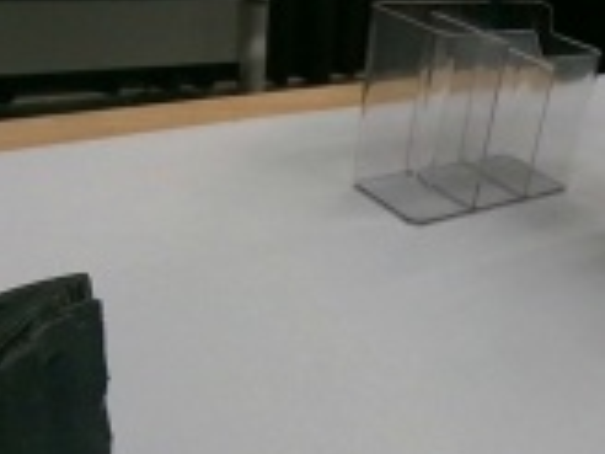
Input: Which of these is closer to the viewer: the spot at pixel (260,378) or the spot at pixel (215,49)?
Output: I'd say the spot at pixel (260,378).
Input: Could you estimate how far the spot at pixel (378,337) is from the camera (meters)?
Output: Around 0.325 metres.
Input: What margin of depth does the spot at pixel (592,142) have over the spot at pixel (363,363) (meters)?
Output: Roughly 0.256 metres.
Input: Need depth of the spot at pixel (230,289) from the camera. Answer in meters.
Output: Depth: 0.351 metres.
Input: Length of the straight line joining the spot at pixel (592,142) and the spot at pixel (215,49) (meters)?
Output: Approximately 1.440 metres.
Input: Looking at this photo, what's the depth of the spot at pixel (241,341) (meters)?
Output: Around 0.318 metres.
